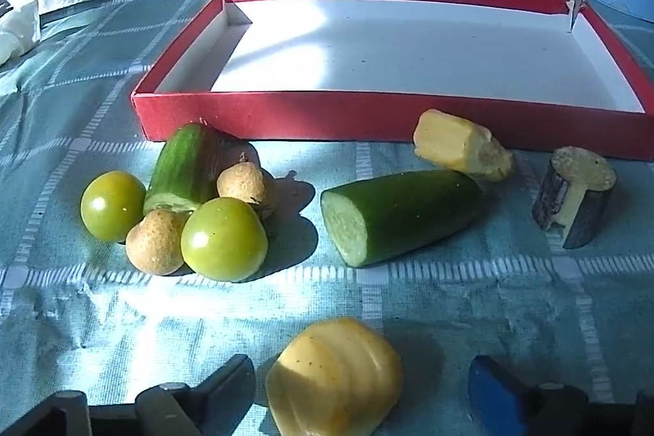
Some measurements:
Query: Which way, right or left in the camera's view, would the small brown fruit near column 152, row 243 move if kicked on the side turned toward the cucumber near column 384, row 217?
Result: left
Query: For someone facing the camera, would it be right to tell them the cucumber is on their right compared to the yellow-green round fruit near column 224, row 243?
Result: no
